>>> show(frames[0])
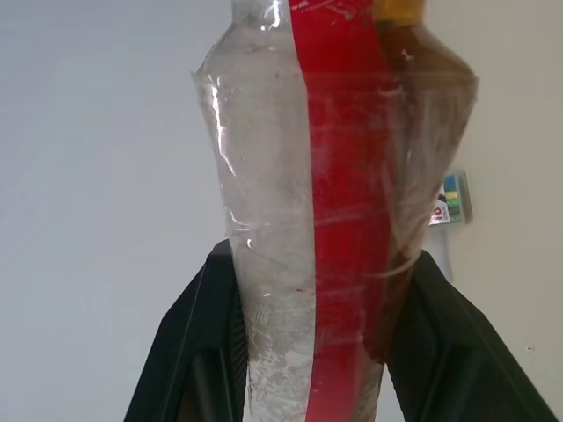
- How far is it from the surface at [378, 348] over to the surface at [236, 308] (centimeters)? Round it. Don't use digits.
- Three centimetres.
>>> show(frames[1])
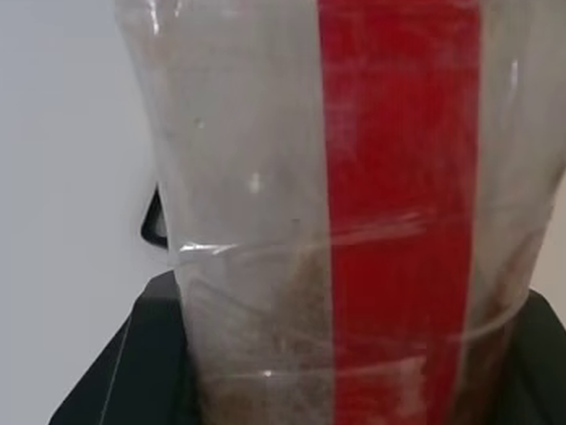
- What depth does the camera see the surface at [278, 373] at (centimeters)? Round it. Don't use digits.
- Six centimetres.
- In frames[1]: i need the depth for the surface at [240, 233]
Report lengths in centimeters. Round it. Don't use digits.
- Six centimetres.
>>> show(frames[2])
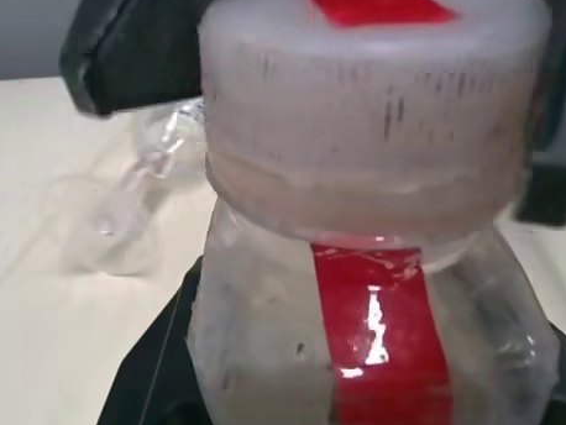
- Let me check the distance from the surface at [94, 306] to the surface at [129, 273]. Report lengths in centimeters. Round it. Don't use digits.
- Three centimetres.
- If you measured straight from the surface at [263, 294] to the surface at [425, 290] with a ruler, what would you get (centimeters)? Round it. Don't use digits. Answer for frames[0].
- Three centimetres.
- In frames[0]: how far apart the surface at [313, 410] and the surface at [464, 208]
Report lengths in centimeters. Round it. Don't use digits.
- Forty-four centimetres.
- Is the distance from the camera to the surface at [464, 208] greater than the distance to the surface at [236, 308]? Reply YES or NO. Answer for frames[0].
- YES.
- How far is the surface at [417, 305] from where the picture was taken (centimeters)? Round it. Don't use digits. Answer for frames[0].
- Seven centimetres.
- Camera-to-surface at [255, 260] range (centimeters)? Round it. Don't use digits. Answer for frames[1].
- Six centimetres.
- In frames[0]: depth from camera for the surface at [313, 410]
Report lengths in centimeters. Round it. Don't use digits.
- Eight centimetres.
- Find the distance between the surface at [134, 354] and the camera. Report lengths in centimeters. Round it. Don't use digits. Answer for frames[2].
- Seven centimetres.
